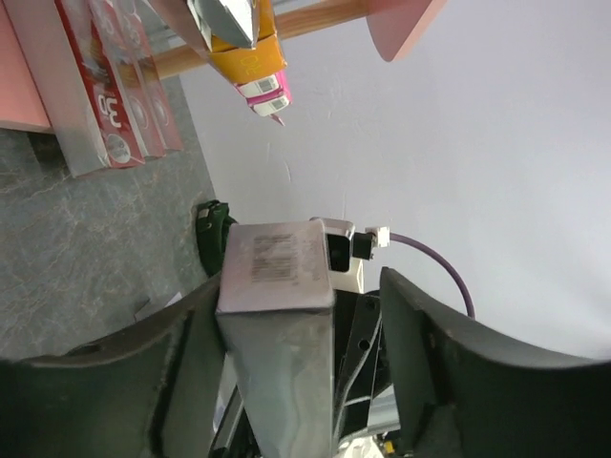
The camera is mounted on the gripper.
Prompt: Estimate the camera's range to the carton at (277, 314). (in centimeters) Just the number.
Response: 11.2

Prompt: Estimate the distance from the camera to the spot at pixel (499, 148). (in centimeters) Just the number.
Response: 82.4

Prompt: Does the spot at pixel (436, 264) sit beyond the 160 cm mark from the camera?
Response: No.

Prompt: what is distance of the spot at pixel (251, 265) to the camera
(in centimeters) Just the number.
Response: 12.5

